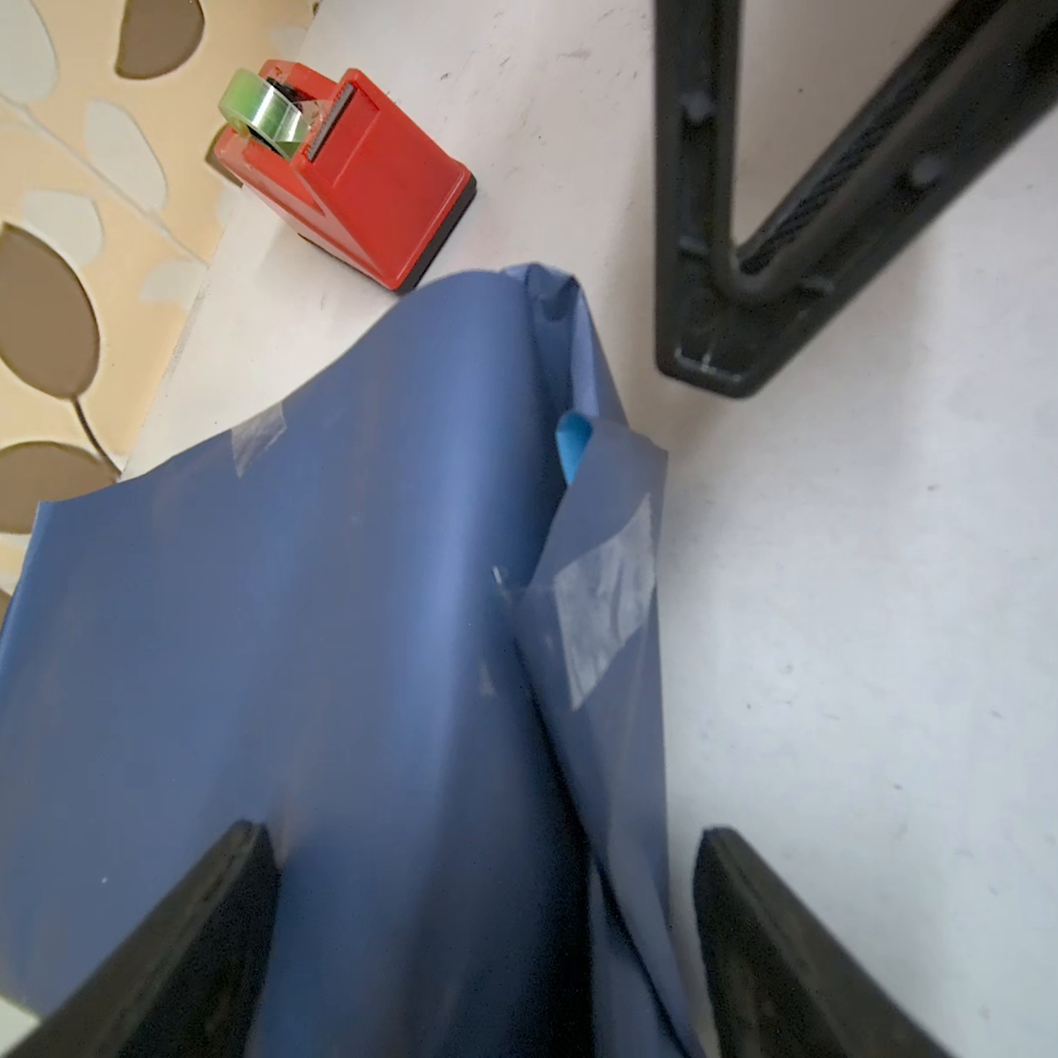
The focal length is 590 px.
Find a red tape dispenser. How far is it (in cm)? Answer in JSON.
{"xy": [317, 141], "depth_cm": 23.5}
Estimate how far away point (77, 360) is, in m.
0.461
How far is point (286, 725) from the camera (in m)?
0.108
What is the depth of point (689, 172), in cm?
8.0
